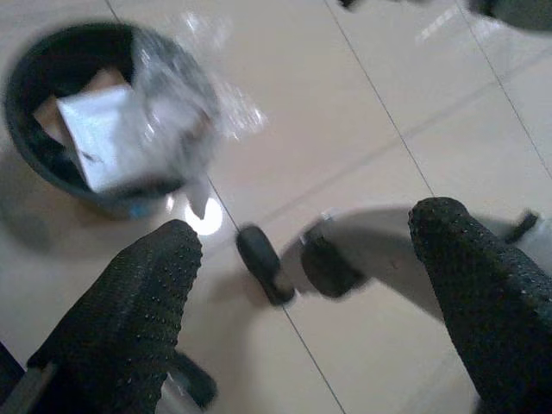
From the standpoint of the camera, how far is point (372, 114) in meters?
0.869

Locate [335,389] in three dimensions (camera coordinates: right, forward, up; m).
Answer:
(0.118, 0.716, -0.376)

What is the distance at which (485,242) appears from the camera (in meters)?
0.079

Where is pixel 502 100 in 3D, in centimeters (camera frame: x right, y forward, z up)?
(67.5, 105.0, 31.9)

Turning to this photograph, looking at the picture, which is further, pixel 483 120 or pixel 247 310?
pixel 483 120

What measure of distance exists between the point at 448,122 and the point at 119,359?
105.8 centimetres

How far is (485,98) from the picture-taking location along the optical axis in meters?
1.027

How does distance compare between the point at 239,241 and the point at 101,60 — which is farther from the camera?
the point at 239,241

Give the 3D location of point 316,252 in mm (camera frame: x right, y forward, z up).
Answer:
(45, 409, -53)

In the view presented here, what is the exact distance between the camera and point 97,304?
0.216 feet

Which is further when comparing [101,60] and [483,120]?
[483,120]

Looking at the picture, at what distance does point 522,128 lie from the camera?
3.471 feet

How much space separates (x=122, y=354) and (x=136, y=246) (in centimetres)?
2.8

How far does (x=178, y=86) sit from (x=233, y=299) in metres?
0.405

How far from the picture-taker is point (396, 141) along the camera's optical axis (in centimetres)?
88.7

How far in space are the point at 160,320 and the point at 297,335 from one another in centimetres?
67.3

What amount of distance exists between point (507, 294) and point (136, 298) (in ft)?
0.233

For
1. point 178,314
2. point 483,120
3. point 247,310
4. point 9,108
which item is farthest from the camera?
point 483,120

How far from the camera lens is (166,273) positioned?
8.3 cm

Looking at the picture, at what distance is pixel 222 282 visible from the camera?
0.671 metres

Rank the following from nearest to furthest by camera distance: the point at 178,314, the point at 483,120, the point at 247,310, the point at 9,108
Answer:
the point at 178,314 < the point at 9,108 < the point at 247,310 < the point at 483,120

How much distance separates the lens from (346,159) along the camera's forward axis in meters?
0.814

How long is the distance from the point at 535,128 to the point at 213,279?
42.24 inches
